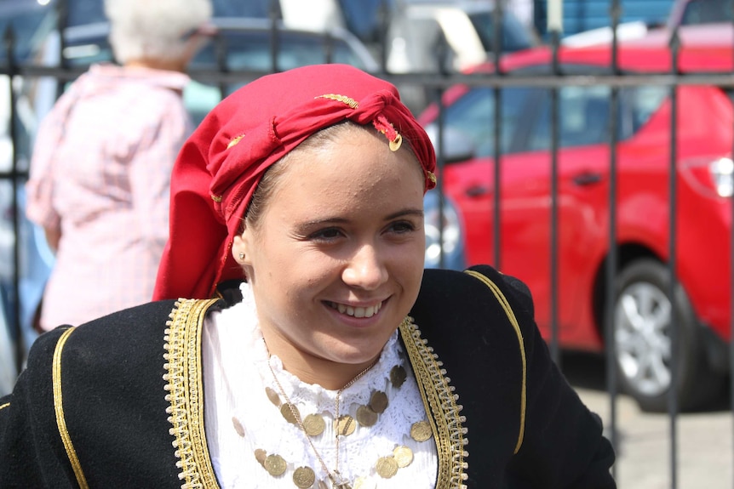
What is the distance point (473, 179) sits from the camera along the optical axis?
10080 millimetres

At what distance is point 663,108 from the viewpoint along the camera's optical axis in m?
9.33

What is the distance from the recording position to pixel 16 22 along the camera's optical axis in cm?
1444

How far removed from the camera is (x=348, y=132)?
292 cm

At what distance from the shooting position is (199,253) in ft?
11.0

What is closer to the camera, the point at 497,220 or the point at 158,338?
the point at 158,338

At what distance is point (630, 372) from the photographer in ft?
31.8

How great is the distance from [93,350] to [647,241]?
21.3 ft

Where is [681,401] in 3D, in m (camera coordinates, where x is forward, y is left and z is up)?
(9.33, -1.50, -0.75)

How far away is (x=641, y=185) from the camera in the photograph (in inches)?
360

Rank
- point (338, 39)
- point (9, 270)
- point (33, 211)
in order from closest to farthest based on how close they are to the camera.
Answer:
1. point (33, 211)
2. point (9, 270)
3. point (338, 39)

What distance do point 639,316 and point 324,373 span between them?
6.54m

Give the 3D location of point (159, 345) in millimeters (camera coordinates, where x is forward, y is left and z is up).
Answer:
(3122, 331, -162)

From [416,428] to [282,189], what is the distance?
50 centimetres

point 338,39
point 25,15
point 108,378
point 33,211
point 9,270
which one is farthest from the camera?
point 25,15

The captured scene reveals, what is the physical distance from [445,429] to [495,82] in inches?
135

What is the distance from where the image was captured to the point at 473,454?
10.4ft

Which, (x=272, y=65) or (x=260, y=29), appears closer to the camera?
(x=272, y=65)

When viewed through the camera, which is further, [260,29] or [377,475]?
[260,29]

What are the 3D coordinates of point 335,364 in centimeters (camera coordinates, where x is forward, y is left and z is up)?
(320, 5, -20)

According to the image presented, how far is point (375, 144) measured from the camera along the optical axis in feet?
9.60

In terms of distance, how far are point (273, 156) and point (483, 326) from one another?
0.59 metres

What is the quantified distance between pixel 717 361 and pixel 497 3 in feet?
10.2
